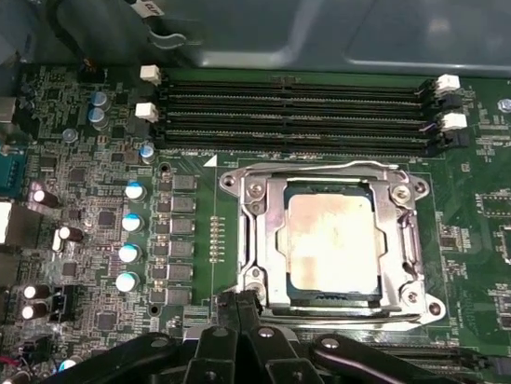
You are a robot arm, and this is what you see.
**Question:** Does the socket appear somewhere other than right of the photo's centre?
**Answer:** no

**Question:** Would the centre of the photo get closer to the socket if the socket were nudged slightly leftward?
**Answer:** yes

